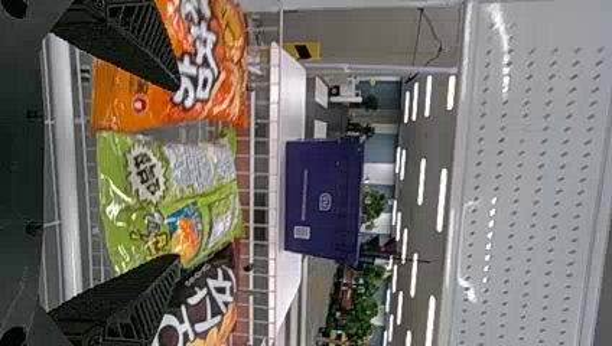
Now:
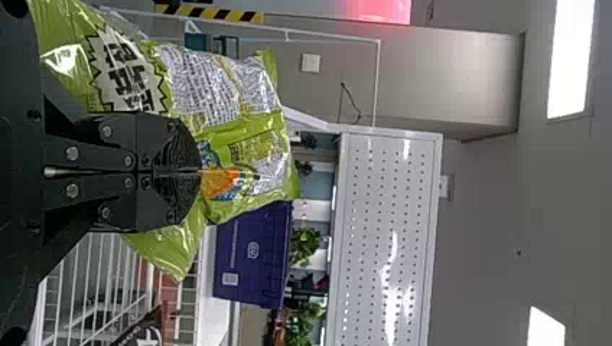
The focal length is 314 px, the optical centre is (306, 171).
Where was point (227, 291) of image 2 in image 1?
[299, 245]
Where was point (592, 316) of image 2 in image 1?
out of view
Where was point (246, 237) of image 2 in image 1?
[317, 187]
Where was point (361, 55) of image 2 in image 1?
out of view
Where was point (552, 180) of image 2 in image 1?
out of view
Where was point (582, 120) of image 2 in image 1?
out of view
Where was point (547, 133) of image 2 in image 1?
out of view
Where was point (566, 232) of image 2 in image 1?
out of view
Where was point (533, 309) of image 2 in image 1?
out of view
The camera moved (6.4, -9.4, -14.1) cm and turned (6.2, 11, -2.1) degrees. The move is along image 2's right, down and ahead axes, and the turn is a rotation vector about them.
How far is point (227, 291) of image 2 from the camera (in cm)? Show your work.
Same point in image 1: (299, 245)
Lens distortion: small
With the camera's turn undone = (299, 245) rotated by (-6.2, -11, 2.1) degrees = (233, 283)
Parallax in y = 283 - 291 = -8 px, too small to triangulate
Estimated depth ~ 144.1 cm
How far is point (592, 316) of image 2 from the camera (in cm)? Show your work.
Same point in image 1: out of view, so can't triangulate
Estimated depth ~ 155.9 cm
